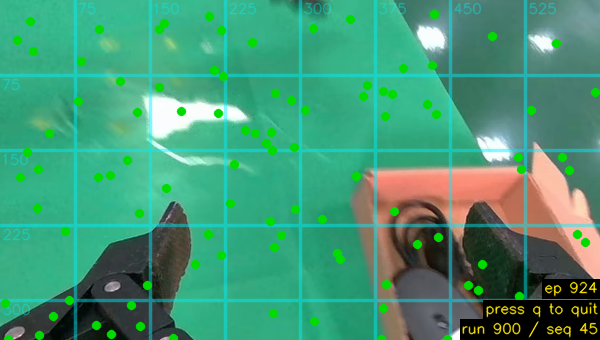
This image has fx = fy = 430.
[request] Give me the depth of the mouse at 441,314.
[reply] 12.8 inches
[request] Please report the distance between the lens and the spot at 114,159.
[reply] 14.8 inches
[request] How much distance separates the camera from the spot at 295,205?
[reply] 15.1 inches
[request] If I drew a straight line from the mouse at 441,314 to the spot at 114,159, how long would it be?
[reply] 12.0 inches
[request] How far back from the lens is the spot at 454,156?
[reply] 18.3 inches
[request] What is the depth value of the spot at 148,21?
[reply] 19.5 inches
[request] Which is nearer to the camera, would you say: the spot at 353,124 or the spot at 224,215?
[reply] the spot at 224,215
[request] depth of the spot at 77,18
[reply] 18.7 inches
